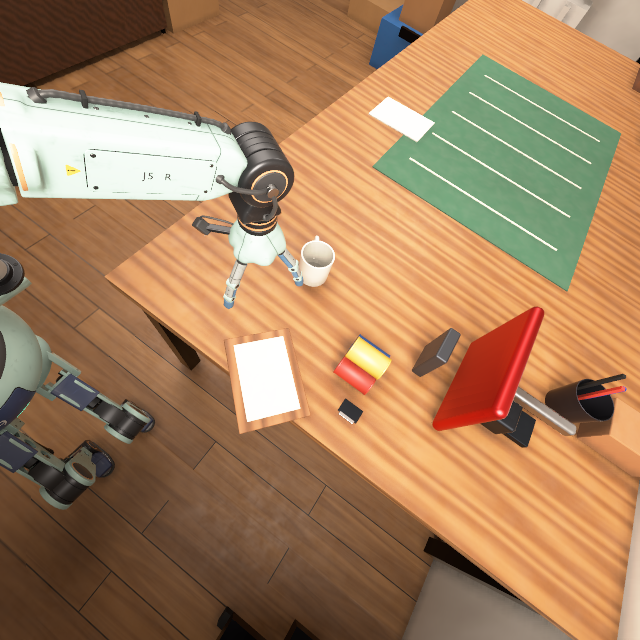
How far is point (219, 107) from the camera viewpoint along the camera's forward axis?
2.191 meters

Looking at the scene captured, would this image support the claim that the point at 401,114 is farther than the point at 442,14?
No

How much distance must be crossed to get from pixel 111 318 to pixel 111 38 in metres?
2.032

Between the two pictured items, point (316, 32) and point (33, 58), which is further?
point (316, 32)

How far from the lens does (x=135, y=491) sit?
122.4 centimetres

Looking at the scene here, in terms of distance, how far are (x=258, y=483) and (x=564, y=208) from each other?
1.598m

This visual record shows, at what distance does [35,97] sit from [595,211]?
1638 mm

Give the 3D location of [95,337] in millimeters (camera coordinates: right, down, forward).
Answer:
(-1002, 78, 1429)

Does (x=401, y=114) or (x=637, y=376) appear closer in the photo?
(x=637, y=376)

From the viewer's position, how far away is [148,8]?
2.214 meters

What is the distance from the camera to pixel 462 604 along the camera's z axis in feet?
3.423

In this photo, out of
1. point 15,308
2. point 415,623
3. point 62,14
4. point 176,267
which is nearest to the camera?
point 176,267

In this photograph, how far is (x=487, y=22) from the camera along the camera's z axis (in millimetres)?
1767

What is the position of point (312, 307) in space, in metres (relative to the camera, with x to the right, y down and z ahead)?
(-0.020, -0.033, 0.846)

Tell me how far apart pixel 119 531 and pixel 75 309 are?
953 mm

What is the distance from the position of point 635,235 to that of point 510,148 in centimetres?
57.4

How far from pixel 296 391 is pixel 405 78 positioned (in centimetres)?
143.5

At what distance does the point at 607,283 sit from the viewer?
108.3cm

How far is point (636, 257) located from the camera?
116.6 centimetres

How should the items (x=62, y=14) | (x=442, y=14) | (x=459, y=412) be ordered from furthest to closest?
1. (x=442, y=14)
2. (x=62, y=14)
3. (x=459, y=412)

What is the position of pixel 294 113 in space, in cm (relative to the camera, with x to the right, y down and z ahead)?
(-18.4, -148.6, 230.5)

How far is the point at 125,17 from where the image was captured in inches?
83.97

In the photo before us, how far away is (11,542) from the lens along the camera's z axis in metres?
1.103
